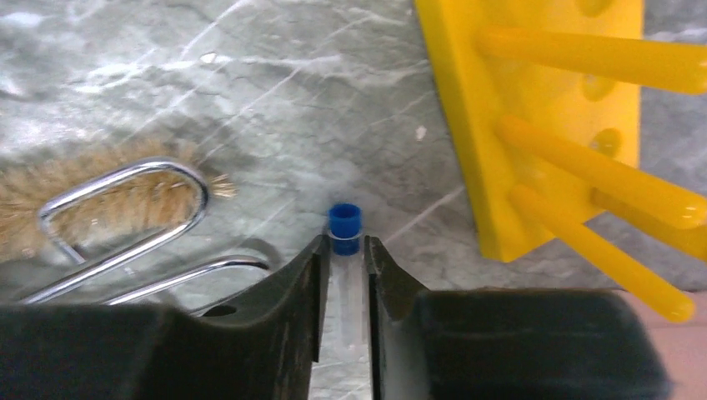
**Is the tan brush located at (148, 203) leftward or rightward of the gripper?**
That's left.

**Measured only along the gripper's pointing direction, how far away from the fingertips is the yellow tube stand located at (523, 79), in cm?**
3.3 centimeters or so.

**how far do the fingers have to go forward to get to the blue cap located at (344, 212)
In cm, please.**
That'd be 0.6 centimeters.

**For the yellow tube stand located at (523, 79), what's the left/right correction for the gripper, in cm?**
Roughly 6.4 centimeters right.

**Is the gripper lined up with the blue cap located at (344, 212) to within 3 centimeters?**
Yep.

